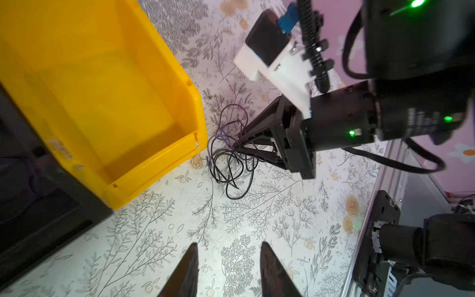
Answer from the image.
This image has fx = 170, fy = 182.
To grasp the black arm bracket near [383, 213], the jaws have to slide right.
For alignment with the black bin near [38, 218], the direction of travel is left.
To be level with the black arm bracket near [383, 213], the gripper must still advance 19.2 cm.
In the gripper's forward direction, the gap from the tips to the black bin near [38, 218] measures 5.3 cm.
